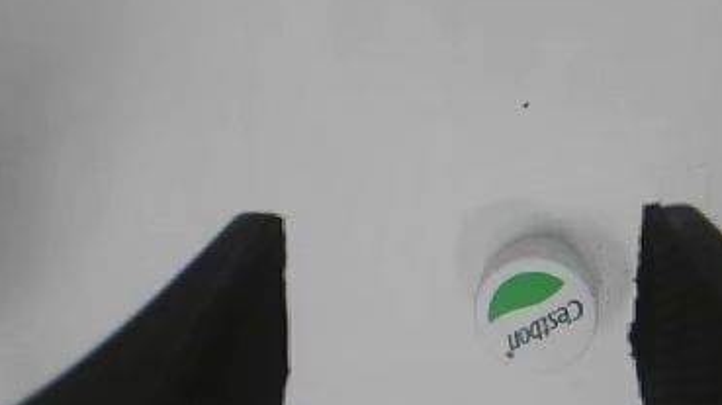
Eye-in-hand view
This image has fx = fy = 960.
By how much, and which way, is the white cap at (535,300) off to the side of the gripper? 0.019 m right
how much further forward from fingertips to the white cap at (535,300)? roughly 0.093 m
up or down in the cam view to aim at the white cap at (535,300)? down
